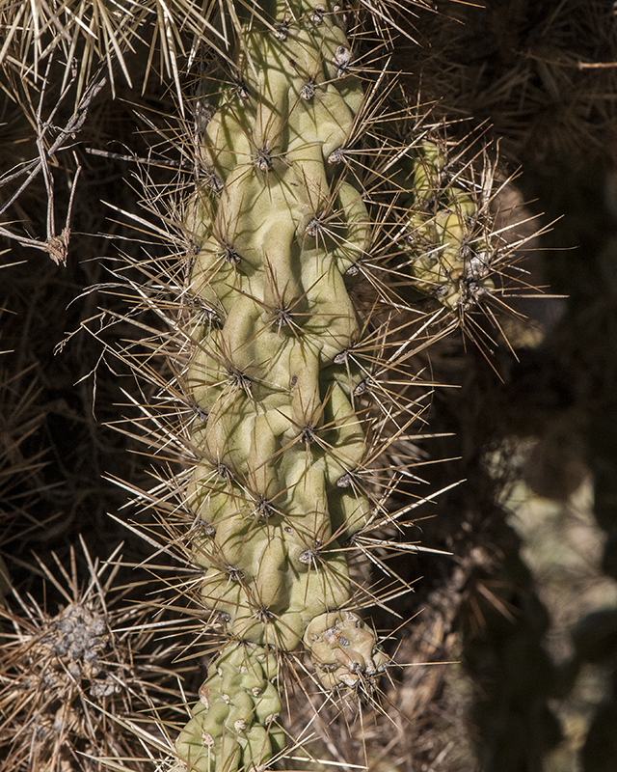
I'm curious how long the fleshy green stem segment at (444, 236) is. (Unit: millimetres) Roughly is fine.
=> around 46 mm
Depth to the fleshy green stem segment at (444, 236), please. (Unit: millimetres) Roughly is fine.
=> around 297 mm
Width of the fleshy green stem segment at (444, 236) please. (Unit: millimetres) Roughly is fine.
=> around 19 mm
